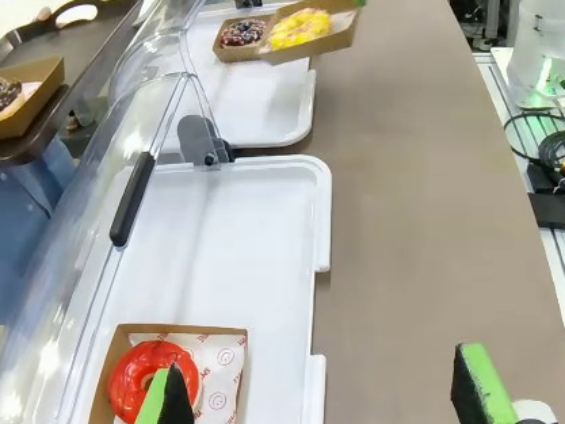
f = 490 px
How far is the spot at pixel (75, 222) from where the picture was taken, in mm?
The spot at pixel (75, 222) sits about 585mm away.
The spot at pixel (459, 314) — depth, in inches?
Looks like 19.7in.
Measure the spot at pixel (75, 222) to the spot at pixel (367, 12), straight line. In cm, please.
I get 78.7cm.
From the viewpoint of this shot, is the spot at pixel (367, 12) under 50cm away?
no
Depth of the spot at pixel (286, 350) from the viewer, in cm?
46.8cm, roughly.
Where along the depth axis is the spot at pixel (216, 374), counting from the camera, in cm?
The depth is 44.3cm.
